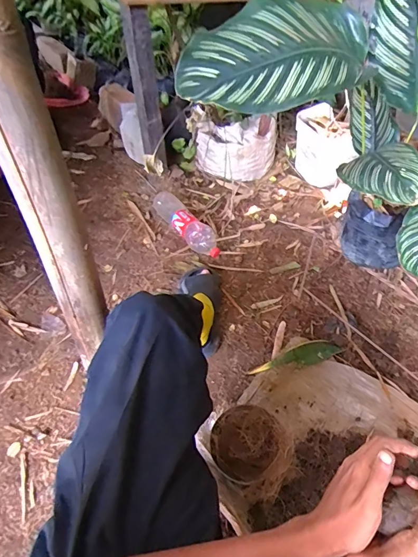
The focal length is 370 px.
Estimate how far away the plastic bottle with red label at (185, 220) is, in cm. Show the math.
Endpoints: (157, 194), (218, 255)
Real size ≈ 29.2 cm
Apparent size = √((218 − 157)² + (255 − 194)²) = 86 px
Depth = focal length × real size ÷ apparent size = 370 × 29.2 ÷ 86 = 125.6 cm
